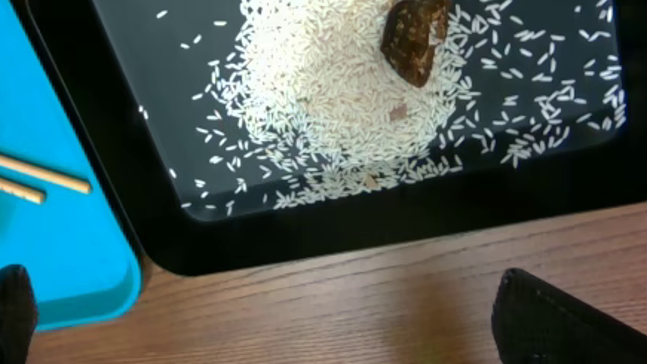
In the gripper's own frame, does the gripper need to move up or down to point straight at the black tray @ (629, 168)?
Down.
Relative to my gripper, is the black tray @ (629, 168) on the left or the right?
Right.
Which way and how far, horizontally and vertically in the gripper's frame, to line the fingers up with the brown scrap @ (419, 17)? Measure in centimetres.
7.0 cm to the right, 2.2 cm up.
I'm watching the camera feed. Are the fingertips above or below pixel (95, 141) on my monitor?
Below.
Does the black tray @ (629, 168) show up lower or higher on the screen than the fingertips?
Higher.
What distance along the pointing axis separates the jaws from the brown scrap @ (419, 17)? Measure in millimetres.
Roughly 144 mm.
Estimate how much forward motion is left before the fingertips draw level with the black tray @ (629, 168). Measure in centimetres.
Roughly 13.0 cm.
